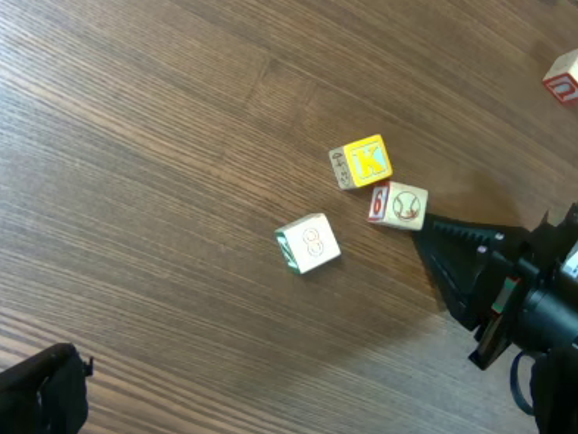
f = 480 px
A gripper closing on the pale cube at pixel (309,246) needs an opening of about 3.3 centimeters.
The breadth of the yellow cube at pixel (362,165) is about 3.8 centimeters.
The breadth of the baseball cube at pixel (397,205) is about 3.7 centimeters.
